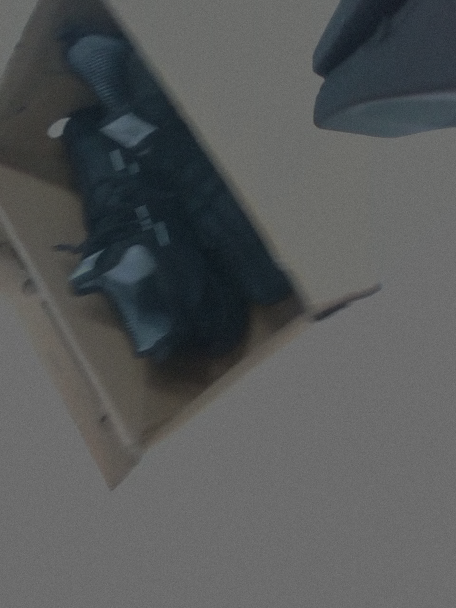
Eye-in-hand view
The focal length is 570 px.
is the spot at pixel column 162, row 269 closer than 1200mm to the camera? yes
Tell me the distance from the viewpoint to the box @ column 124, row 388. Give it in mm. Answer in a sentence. The estimated depth of the box @ column 124, row 388 from the camera is 496mm.
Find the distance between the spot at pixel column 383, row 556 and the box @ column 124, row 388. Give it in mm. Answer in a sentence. The 3D distance between the spot at pixel column 383, row 556 and the box @ column 124, row 388 comes to 277mm.
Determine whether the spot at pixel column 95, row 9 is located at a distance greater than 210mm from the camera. yes
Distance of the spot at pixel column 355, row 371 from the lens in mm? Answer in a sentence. The depth at the spot at pixel column 355, row 371 is 493mm.
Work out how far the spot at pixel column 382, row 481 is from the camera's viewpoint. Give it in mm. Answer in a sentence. Seen from the camera, the spot at pixel column 382, row 481 lies at a depth of 502mm.
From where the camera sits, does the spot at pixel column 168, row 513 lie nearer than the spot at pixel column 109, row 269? no
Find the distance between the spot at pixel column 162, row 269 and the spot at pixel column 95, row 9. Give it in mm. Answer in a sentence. Measured in 3D, the distance from the spot at pixel column 162, row 269 to the spot at pixel column 95, row 9 is 215mm.
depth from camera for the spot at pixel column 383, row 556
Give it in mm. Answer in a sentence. The spot at pixel column 383, row 556 appears at a camera distance of 520mm.
